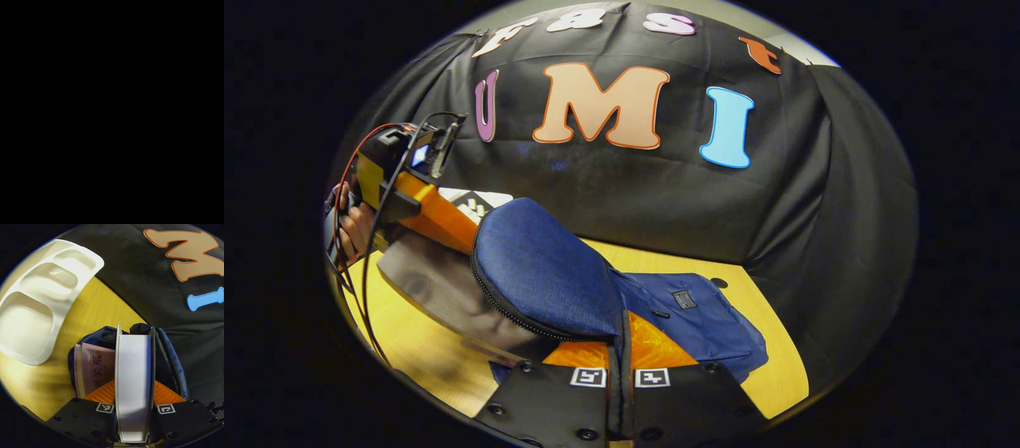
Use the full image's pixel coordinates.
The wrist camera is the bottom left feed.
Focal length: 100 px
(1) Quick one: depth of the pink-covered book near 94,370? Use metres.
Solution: 0.187 m.
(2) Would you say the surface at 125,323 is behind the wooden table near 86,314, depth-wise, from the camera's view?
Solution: Yes.
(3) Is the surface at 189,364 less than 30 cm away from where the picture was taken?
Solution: No.
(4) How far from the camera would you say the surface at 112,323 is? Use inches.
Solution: 17.4 in.
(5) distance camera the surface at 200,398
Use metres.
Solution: 0.534 m.
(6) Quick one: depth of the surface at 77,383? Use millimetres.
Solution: 167 mm.
